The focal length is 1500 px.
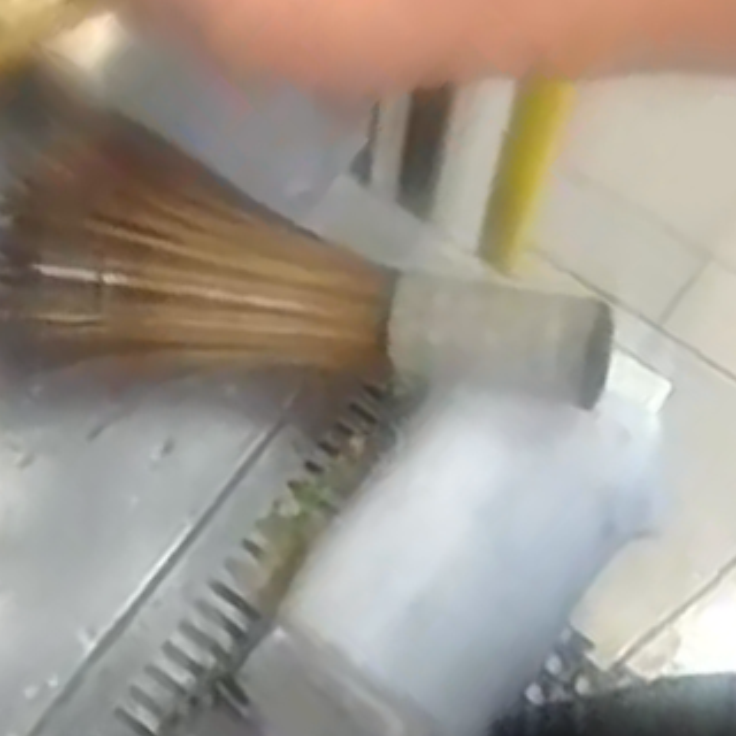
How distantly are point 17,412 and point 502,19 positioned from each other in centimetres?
45.8

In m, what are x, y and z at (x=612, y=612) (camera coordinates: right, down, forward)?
(0.239, 0.239, 1.506)

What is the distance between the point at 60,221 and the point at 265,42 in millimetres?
366

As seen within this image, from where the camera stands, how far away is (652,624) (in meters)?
1.510

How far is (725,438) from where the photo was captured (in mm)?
1597

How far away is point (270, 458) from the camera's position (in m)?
0.743

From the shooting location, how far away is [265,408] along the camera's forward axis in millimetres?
752

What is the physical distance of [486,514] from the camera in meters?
0.669

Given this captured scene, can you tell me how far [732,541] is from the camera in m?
1.560

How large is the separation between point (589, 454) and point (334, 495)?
135mm

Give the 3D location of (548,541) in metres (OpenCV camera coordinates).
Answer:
(0.079, 0.076, 0.671)

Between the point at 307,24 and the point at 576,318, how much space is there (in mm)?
304

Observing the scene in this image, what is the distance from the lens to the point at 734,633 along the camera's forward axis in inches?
59.91

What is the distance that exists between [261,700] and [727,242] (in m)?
1.181

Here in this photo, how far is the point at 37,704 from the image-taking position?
688 millimetres

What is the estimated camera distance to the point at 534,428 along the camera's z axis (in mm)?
670

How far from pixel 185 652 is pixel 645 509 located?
0.722 ft

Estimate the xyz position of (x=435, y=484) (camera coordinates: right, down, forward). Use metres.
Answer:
(0.029, 0.051, 0.668)
